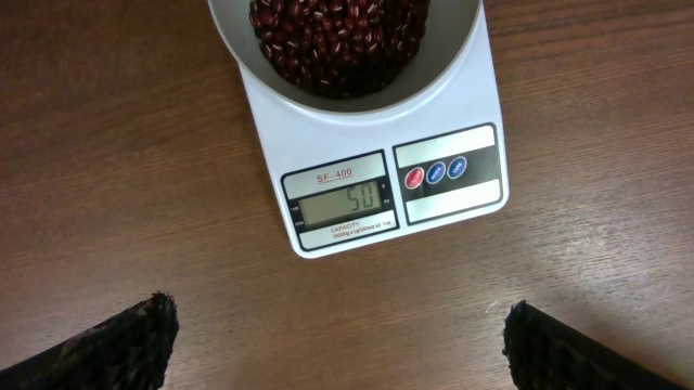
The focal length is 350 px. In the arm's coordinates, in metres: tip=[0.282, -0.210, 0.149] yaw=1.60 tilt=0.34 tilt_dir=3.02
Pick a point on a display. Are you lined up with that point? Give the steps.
Display: pixel (350, 202)
Where the gripper would land: (334, 221)
Error right in the picture ~ 0.010 m
Error up in the picture ~ 0.013 m
Picture right, in the arm's axes = (cos(yaw), sin(yaw)) = (cos(1.60), sin(1.60)) = (-0.029, 1.000)
Picture up, in the arm's axes = (-sin(yaw), cos(yaw)) = (-1.000, -0.029)
Move = error right * picture right + error up * picture up = 0.010 * (-0.029, 1.000) + 0.013 * (-1.000, -0.029) = (-0.013, 0.010) m
New position = tip + move = (0.282, -0.210) + (-0.013, 0.010) = (0.269, -0.200) m
Distance to move = sqrt((-0.013)**2 + 0.010**2) = 0.016 m
Lined up (within 0.02 m)? 0.016 < 0.02, so yes
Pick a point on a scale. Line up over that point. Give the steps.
Scale: pixel (386, 161)
Where the gripper would land: (334, 221)
Error right in the picture ~ 0.033 m
Error up in the picture ~ 0.039 m
Picture right, in the arm's axes = (cos(yaw), sin(yaw)) = (cos(1.60), sin(1.60)) = (-0.029, 1.000)
Picture up, in the arm's axes = (-sin(yaw), cos(yaw)) = (-1.000, -0.029)
Move = error right * picture right + error up * picture up = 0.033 * (-0.029, 1.000) + 0.039 * (-1.000, -0.029) = (-0.040, 0.032) m
New position = tip + move = (0.282, -0.210) + (-0.040, 0.032) = (0.242, -0.178) m
Distance to move = sqrt((-0.040)**2 + 0.032**2) = 0.051 m
Lined up to begin with (within 0.02 m)? 0.051 >= 0.02, so no
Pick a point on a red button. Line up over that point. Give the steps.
Red button: pixel (415, 174)
Where the gripper would land: (334, 221)
Error right in the picture ~ 0.053 m
Error up in the picture ~ 0.031 m
Picture right, in the arm's axes = (cos(yaw), sin(yaw)) = (cos(1.60), sin(1.60)) = (-0.029, 1.000)
Picture up, in the arm's axes = (-sin(yaw), cos(yaw)) = (-1.000, -0.029)
Move = error right * picture right + error up * picture up = 0.053 * (-0.029, 1.000) + 0.031 * (-1.000, -0.029) = (-0.033, 0.052) m
New position = tip + move = (0.282, -0.210) + (-0.033, 0.052) = (0.249, -0.158) m
Distance to move = sqrt((-0.033)**2 + 0.052**2) = 0.062 m
Lined up to begin with (within 0.02 m)? 0.062 >= 0.02, so no
